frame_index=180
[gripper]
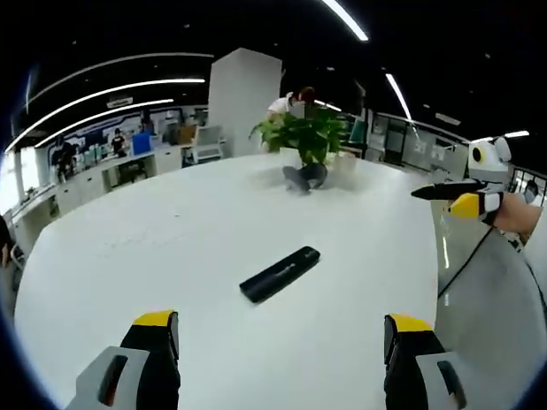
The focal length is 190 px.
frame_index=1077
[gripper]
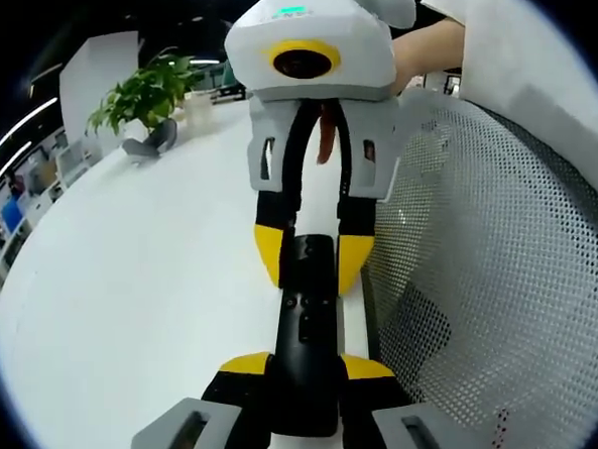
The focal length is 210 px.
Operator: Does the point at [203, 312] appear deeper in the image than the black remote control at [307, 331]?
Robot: yes
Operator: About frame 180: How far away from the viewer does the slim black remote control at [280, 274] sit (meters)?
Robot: 0.271
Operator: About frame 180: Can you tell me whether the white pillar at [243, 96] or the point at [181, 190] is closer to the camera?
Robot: point at [181, 190]
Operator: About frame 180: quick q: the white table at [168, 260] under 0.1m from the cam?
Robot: no
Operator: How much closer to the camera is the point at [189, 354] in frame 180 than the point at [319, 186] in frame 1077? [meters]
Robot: 0.134
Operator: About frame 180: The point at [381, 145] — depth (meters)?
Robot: 5.123
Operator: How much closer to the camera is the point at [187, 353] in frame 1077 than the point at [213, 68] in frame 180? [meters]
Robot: 2.376
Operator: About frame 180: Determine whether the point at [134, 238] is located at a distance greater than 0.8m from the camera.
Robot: no
